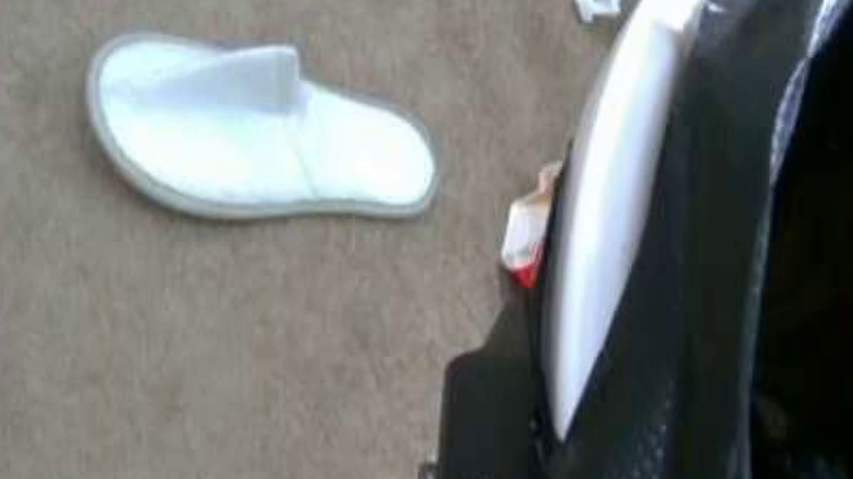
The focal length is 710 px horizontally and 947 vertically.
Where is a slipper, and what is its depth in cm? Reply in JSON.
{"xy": [222, 134], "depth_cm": 49.7}
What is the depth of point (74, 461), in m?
0.397
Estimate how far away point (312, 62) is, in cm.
60.1
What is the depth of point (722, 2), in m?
0.128
